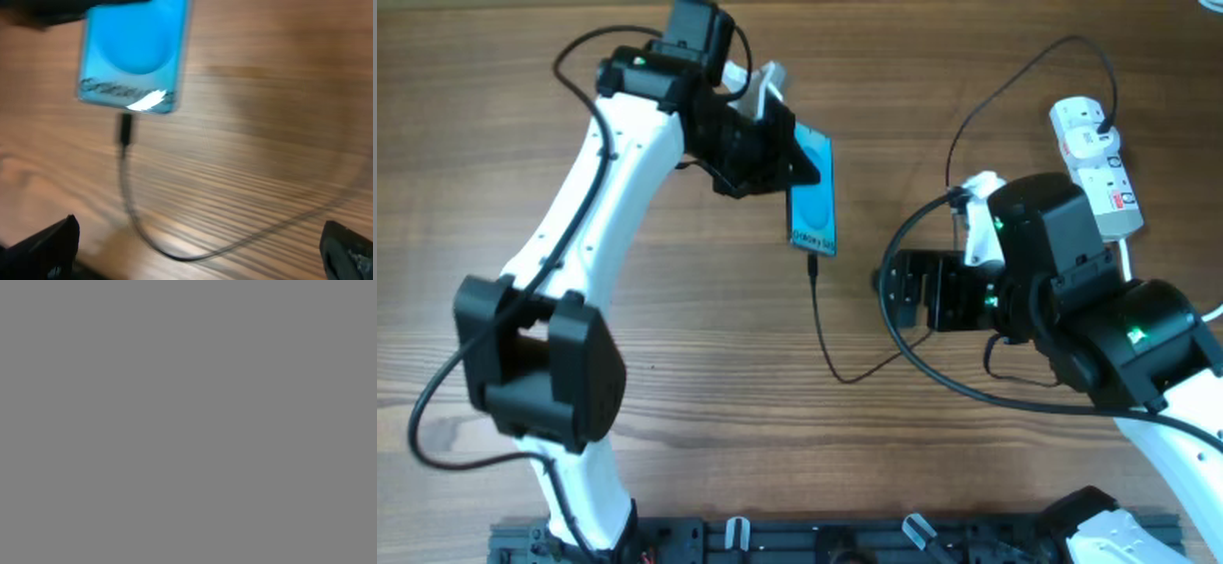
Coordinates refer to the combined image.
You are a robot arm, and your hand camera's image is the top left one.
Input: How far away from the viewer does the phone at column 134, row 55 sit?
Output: From where the picture was taken, the phone at column 134, row 55 is about 0.18 meters away.
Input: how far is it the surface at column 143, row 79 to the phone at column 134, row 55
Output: The direct distance between the surface at column 143, row 79 and the phone at column 134, row 55 works out to 0.02 meters.
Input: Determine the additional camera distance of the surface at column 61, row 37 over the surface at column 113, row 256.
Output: The camera's distance to the surface at column 61, row 37 is greater than its distance to the surface at column 113, row 256 by 0.13 meters.
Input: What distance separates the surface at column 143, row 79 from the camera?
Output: Along the camera's viewing axis, the surface at column 143, row 79 is 0.18 meters out.
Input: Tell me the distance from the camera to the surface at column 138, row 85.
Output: Measured from the camera, the surface at column 138, row 85 is 0.18 meters away.
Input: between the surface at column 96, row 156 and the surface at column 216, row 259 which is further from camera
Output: Depth comparison of the surface at column 96, row 156 and the surface at column 216, row 259: the farther is the surface at column 96, row 156.
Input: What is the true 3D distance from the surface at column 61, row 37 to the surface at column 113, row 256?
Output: The distance separating the surface at column 61, row 37 and the surface at column 113, row 256 is roughly 0.46 meters.
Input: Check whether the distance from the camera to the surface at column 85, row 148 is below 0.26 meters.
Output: No
